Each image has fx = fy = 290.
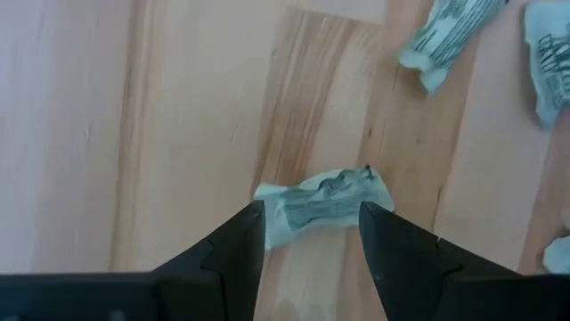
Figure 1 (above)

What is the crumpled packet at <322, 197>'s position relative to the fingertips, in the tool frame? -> right: 0.004 m, then up: 0.002 m, then forward: 0.008 m
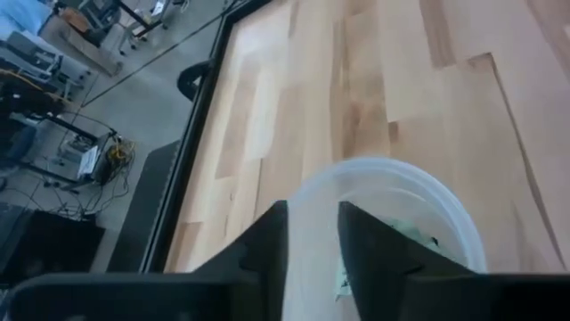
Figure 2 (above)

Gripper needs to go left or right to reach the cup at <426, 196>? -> right
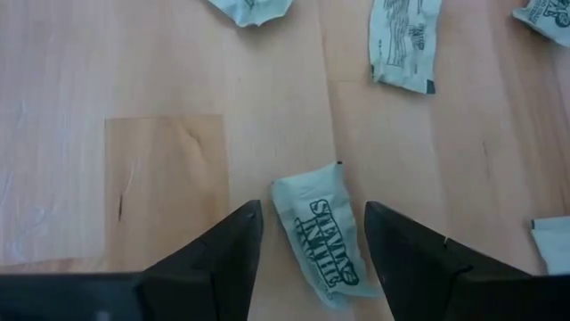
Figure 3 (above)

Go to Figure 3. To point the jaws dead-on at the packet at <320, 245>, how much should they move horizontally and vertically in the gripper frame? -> right: 0.002 m, then down: 0.006 m
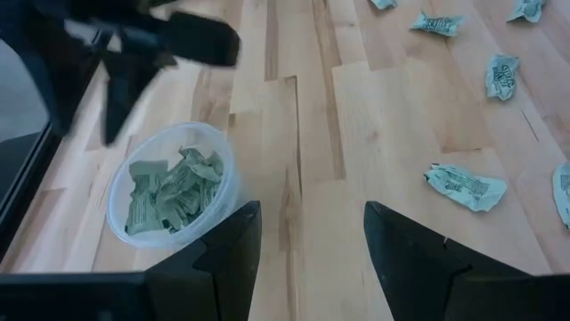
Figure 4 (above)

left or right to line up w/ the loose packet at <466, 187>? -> right
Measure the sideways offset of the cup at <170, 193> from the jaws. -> left: 0.103 m
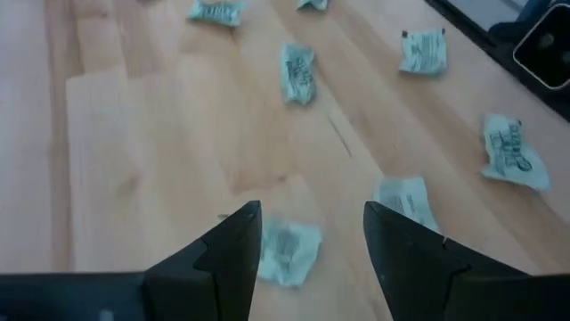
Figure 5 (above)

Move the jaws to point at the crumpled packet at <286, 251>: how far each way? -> left: 0.010 m, then down: 0.037 m
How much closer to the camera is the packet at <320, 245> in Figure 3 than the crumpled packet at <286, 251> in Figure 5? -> 0.046 m
